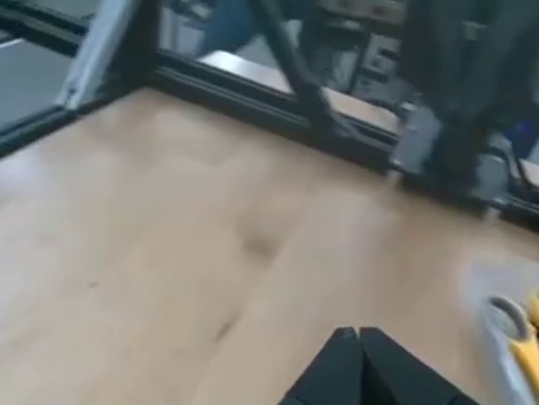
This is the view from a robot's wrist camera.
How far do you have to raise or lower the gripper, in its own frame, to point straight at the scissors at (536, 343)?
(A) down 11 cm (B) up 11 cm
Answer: A
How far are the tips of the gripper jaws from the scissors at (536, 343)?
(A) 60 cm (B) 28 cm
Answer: B
